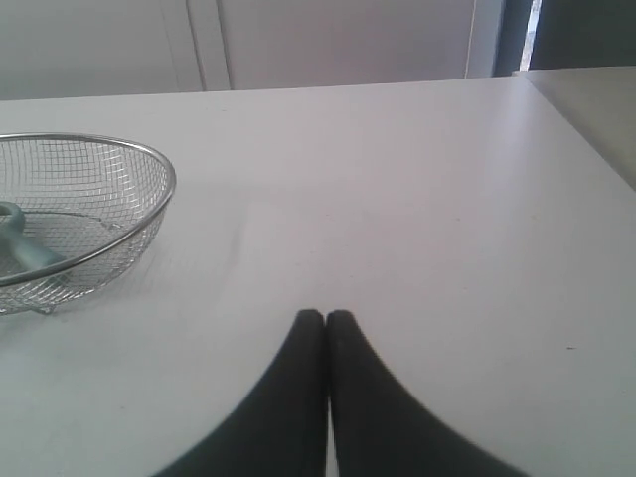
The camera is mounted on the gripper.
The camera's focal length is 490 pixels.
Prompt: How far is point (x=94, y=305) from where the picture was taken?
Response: Around 36.5cm.

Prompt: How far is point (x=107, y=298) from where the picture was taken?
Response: Around 37.0cm.

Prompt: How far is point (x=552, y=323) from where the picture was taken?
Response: Around 33.2cm.

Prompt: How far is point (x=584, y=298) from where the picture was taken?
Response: Around 35.0cm.

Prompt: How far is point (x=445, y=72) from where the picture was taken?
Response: Around 103.2cm.

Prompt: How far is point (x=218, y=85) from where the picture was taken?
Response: Around 104.3cm.

